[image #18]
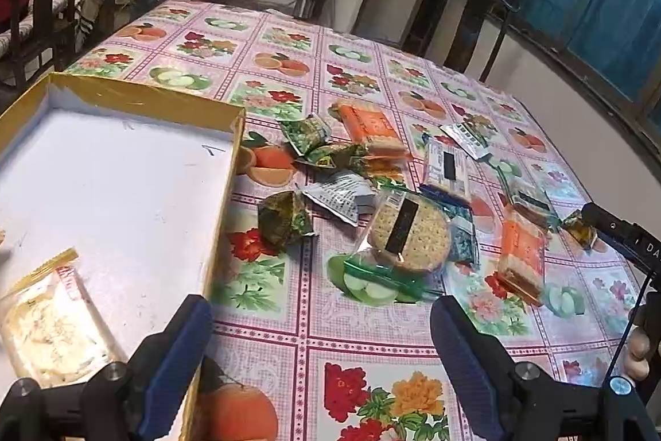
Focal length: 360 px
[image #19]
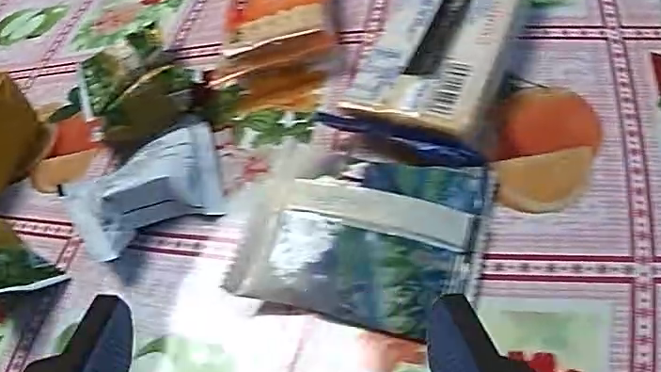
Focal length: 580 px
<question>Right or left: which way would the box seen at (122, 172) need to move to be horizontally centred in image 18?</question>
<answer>right</answer>
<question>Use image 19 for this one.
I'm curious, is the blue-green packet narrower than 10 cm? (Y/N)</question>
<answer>Y</answer>
